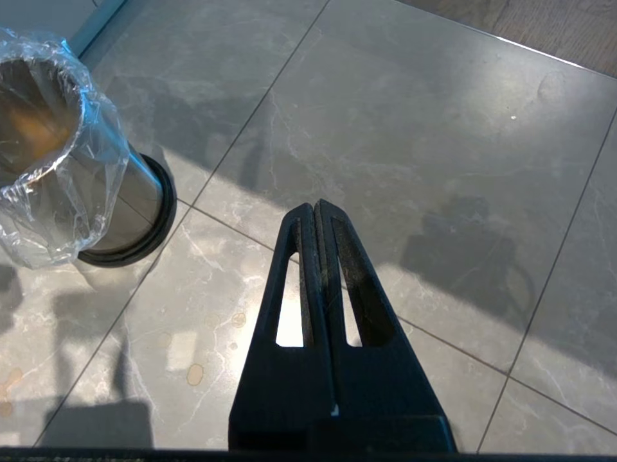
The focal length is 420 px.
1. What's the depth of the surface at (440, 316) in this frame? Use metres. No need to be exact. Leave out the unit.
0.68
2. depth of the surface at (317, 104)
Use metres. No need to be exact. Leave out the unit.
0.81
3. What is the distance between the camera and the surface at (123, 265)? Use metres. No need to be exact. Leave out the unit.
0.72
4. Find the distance between the surface at (11, 376) and the camera. Use metres. No need to be exact. Leave out the unit.
0.67
